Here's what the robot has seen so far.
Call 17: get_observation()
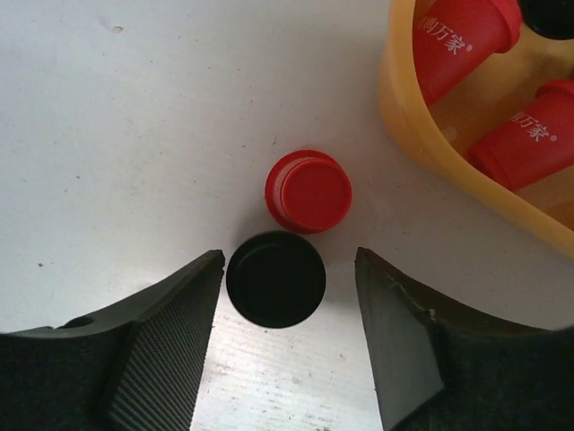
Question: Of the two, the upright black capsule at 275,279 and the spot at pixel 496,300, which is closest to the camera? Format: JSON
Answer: {"value": "upright black capsule at 275,279"}

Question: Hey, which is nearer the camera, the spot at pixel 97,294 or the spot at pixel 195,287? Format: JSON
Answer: {"value": "spot at pixel 195,287"}

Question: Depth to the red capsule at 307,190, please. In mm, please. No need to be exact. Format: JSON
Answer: {"value_mm": 119}

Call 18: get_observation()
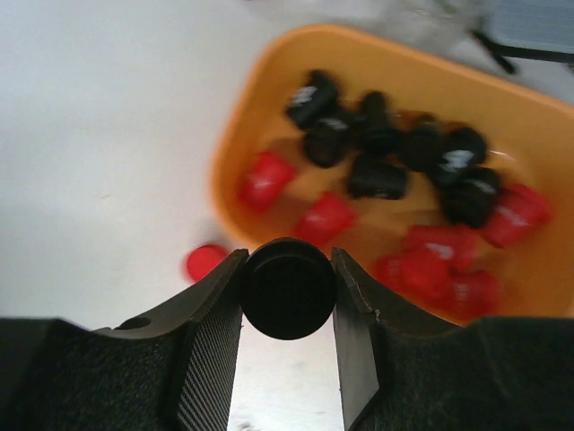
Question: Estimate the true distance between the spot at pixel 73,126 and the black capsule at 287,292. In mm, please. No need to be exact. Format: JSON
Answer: {"value_mm": 277}

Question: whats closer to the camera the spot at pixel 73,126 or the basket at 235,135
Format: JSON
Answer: {"value": "basket at 235,135"}

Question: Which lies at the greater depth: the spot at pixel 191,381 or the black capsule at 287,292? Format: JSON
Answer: {"value": "black capsule at 287,292"}

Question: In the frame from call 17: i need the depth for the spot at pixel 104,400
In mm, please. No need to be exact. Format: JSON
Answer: {"value_mm": 64}

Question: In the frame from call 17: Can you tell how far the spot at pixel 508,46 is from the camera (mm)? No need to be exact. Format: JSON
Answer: {"value_mm": 129}

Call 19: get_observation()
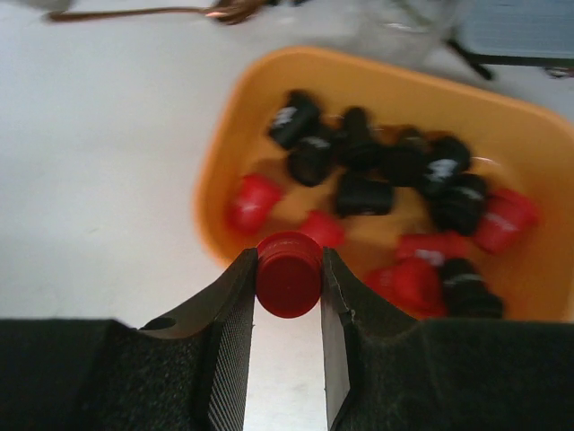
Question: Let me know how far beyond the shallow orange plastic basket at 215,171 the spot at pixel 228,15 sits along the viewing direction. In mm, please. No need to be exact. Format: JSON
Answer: {"value_mm": 70}

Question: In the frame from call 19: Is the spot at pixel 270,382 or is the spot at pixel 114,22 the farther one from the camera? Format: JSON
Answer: {"value": "spot at pixel 114,22"}

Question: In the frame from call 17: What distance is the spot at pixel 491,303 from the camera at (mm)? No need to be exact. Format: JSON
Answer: {"value_mm": 165}

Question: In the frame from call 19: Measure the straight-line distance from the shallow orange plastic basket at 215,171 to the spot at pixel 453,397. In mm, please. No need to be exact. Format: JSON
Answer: {"value_mm": 222}

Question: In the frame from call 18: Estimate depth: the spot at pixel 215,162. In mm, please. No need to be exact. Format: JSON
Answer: {"value_mm": 226}

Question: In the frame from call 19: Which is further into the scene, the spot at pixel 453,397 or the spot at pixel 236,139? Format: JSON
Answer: {"value": "spot at pixel 236,139"}

